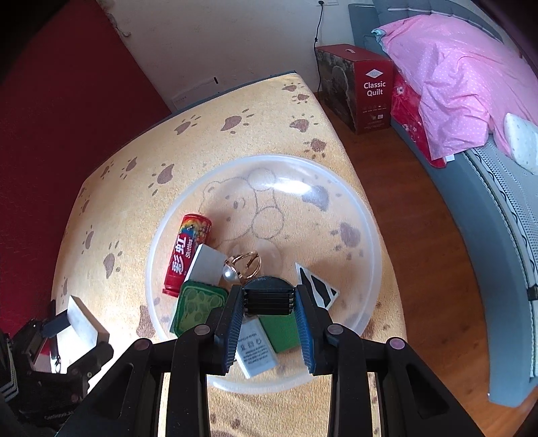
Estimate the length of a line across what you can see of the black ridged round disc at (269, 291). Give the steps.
Physical size ~ 2.3 cm
Edge pixels: (269, 276), (269, 315)
Size in pixels = 315 - 276 = 39 px
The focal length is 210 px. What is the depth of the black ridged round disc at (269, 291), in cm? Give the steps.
Distance = focal length * physical size / size in pixels = 210 * 2.3 / 39 = 12.4 cm
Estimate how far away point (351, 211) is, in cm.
19.1
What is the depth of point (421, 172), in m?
0.905
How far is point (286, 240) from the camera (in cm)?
20.2
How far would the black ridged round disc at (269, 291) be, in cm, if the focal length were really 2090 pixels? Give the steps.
Distance = focal length * physical size / size in pixels = 2090 * 2.3 / 39 = 123.3 cm
